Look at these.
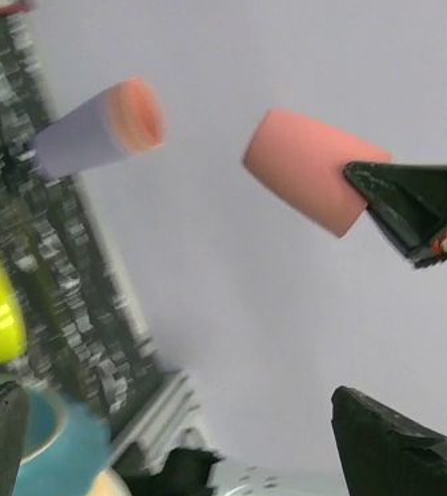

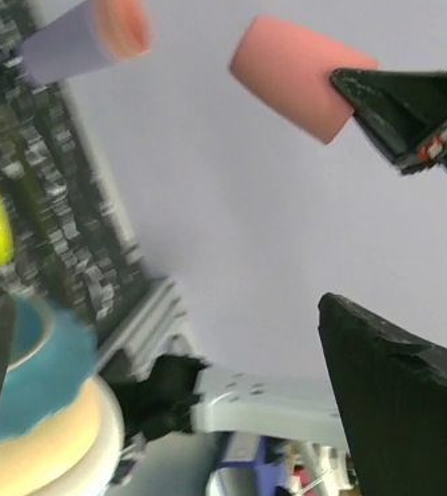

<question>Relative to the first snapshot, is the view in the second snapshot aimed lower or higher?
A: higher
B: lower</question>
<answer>B</answer>
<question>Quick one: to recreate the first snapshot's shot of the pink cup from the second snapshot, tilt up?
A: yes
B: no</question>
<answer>A</answer>
